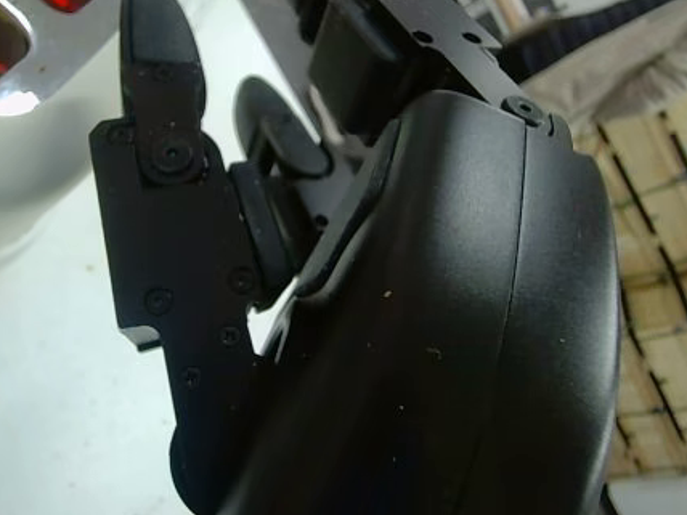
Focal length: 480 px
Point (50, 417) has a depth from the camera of 23 cm.
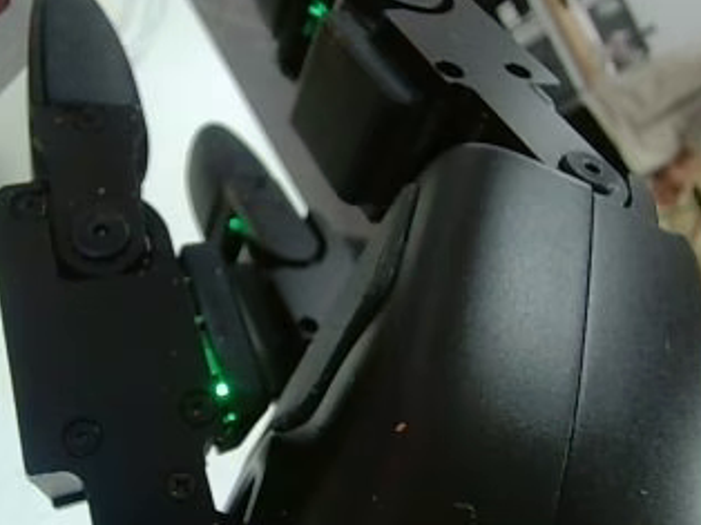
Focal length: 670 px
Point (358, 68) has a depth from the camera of 10 cm.
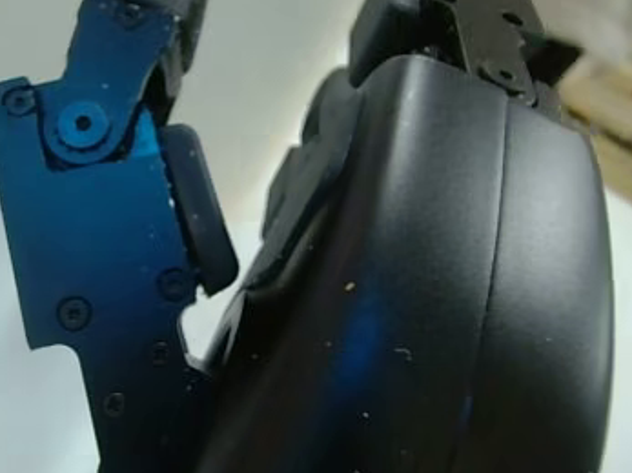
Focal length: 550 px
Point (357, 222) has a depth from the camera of 6 cm.
